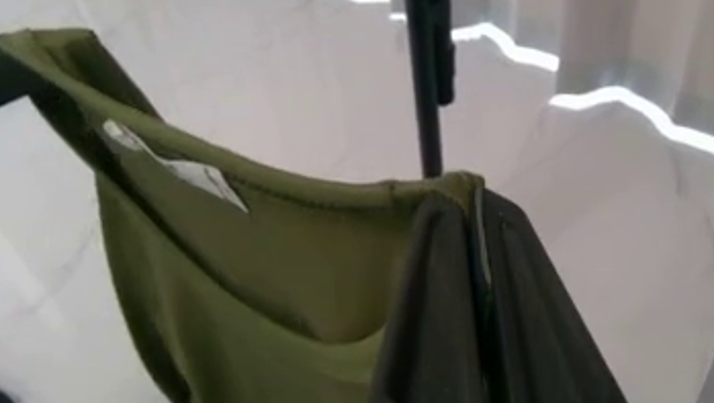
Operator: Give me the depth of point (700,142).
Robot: around 122 centimeters
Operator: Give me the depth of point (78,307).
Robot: around 118 centimeters
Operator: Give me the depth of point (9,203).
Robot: around 142 centimeters
